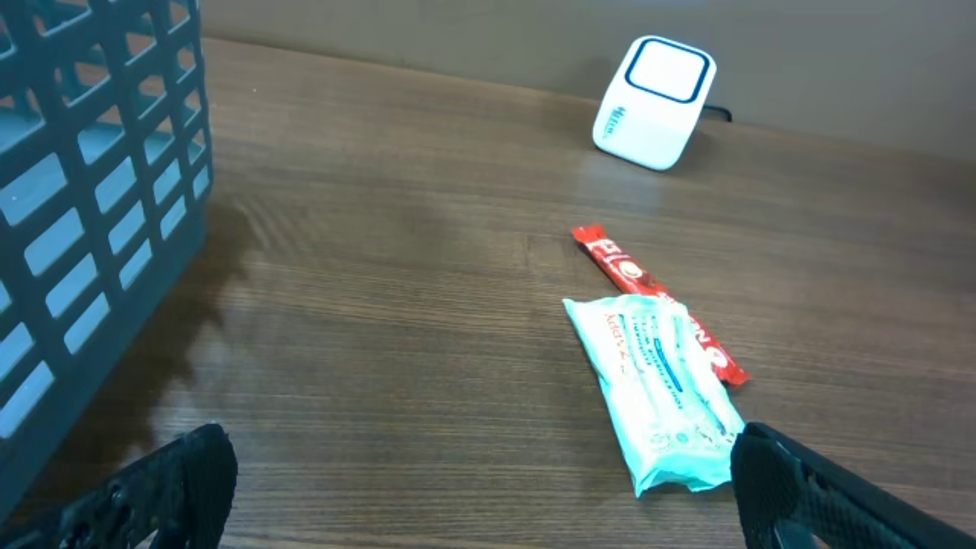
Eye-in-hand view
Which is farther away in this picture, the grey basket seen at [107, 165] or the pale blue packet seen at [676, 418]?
The pale blue packet lies farther out.
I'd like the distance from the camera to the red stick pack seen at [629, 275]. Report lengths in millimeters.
351 mm or so.
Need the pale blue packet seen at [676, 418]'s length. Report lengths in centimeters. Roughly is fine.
12 cm, roughly.
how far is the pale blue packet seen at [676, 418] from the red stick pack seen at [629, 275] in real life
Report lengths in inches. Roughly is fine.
approx 5 in
